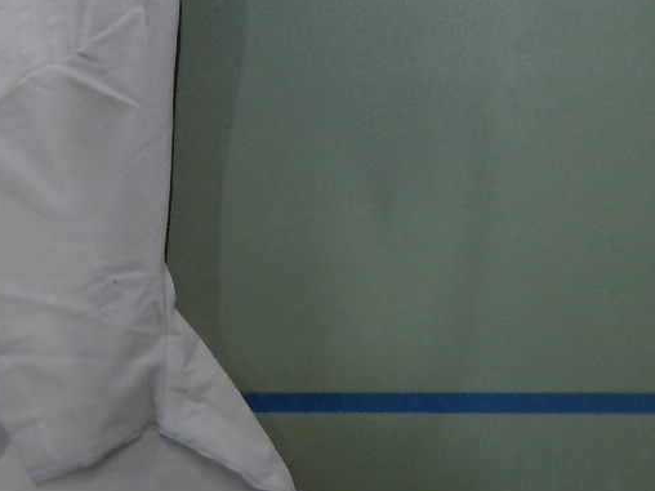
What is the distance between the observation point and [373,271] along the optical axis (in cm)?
29.0

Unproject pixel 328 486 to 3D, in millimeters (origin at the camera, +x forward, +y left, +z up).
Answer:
(291, 0, -116)

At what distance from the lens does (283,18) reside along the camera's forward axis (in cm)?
29.2

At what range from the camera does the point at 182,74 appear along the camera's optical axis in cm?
29.7

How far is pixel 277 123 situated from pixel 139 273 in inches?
3.93

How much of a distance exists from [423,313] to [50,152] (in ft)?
0.660

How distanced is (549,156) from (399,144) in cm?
7.2

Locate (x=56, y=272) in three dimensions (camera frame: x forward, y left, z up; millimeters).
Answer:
(297, 134, -13)

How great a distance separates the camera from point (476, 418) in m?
0.286

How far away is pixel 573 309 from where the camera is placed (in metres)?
0.283

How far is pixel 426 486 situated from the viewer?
28.8cm

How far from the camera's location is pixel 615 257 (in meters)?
0.281

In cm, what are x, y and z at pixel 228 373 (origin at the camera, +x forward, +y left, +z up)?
(29.5, 4.8, -6.2)

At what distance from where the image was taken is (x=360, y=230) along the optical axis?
29.0cm

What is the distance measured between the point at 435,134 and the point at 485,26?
0.058 metres

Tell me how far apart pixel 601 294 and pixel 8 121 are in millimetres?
304

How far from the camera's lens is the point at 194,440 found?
0.946 ft

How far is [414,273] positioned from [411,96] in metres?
0.087
